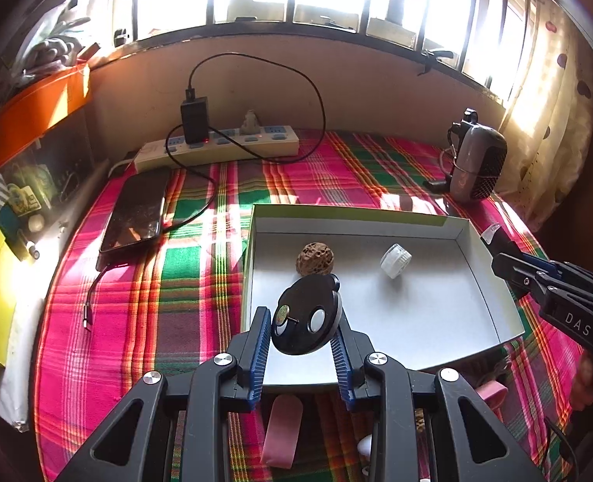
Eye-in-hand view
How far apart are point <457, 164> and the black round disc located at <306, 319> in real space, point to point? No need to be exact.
335 mm
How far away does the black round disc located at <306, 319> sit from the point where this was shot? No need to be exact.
103 mm
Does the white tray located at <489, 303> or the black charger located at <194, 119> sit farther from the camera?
The black charger
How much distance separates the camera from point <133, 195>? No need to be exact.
246 mm
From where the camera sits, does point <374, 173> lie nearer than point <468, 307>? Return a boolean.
False
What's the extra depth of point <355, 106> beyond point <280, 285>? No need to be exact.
234 mm
